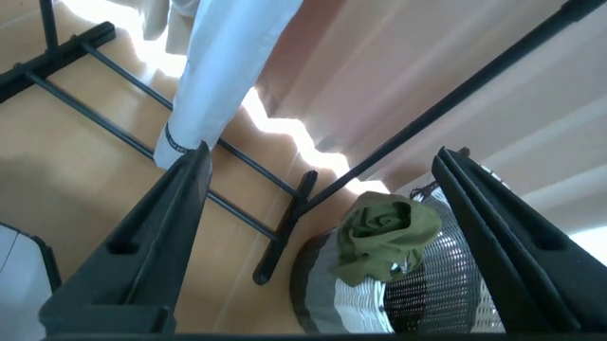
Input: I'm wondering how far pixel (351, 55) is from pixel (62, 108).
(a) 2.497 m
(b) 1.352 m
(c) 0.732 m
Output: c
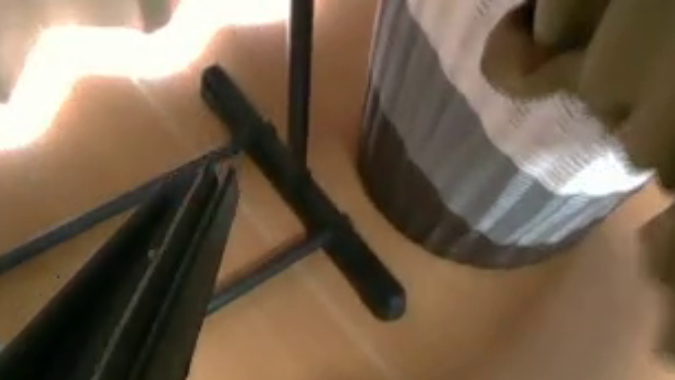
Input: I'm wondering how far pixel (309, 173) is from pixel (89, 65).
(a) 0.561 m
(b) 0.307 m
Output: b
